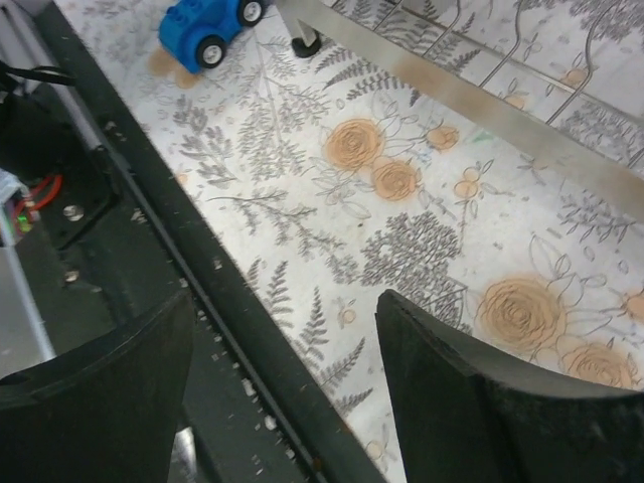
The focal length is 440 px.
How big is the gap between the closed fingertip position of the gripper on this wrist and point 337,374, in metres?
0.119

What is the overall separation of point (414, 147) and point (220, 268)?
0.153 meters

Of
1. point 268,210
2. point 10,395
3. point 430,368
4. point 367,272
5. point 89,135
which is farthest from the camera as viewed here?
point 89,135

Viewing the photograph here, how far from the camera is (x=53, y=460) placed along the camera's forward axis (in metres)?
0.059

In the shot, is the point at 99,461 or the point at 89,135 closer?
the point at 99,461

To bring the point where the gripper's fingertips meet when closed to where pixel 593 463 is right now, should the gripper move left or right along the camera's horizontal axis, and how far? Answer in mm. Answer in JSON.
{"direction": "right", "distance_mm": 44}

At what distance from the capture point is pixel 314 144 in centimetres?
30.7

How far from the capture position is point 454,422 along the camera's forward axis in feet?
0.270

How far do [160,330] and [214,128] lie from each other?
0.866 feet

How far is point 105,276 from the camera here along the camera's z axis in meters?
0.325

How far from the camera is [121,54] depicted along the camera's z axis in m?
0.413

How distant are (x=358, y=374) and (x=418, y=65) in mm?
167

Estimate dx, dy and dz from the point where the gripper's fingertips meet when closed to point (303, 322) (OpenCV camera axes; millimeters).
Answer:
(1, 30, 118)

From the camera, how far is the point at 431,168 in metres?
0.275

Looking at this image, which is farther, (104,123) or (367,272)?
(104,123)

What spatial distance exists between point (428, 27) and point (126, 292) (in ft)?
0.949

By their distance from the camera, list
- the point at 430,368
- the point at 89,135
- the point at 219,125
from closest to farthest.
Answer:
the point at 430,368 < the point at 219,125 < the point at 89,135

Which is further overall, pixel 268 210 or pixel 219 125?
pixel 219 125

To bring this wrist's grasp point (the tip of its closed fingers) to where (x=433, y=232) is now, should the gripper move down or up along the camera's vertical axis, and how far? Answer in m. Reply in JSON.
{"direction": "up", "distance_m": 0.025}

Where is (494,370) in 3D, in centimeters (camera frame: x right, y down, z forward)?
(3.1, 2.4, 8.1)

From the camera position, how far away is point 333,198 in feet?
0.947

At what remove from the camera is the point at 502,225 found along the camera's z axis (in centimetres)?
25.1

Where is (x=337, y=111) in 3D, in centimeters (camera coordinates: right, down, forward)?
(1.0, -9.2, 31.1)

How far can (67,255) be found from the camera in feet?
1.123

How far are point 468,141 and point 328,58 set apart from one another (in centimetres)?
12.7

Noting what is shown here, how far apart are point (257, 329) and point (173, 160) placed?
16.0 cm

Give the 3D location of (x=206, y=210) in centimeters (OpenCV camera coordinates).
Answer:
(-8.6, -2.3, 31.8)
